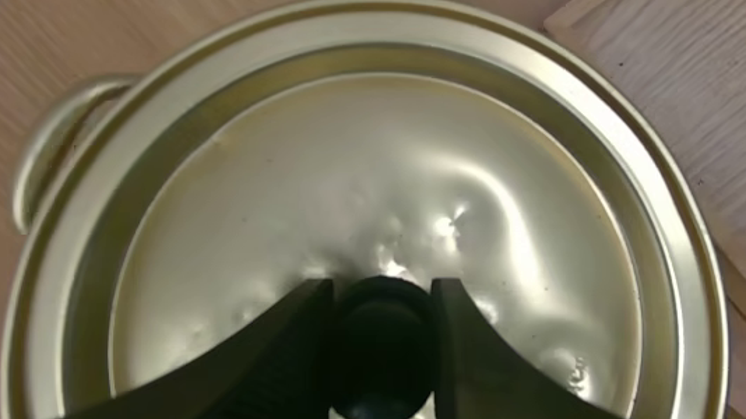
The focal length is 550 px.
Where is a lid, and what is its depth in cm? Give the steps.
Position in the image: (418, 140)
Edges: (45, 198), (714, 255)
Apparent span = √((714 - 45)² + (255 - 198)²) = 671 px
Real span ≈ 17.2 cm
Depth = focal length × real span / apparent span = 550 × 17.2 / 671 = 14.1 cm
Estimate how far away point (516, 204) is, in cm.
14.8
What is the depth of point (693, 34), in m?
0.227
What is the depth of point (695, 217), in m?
0.148
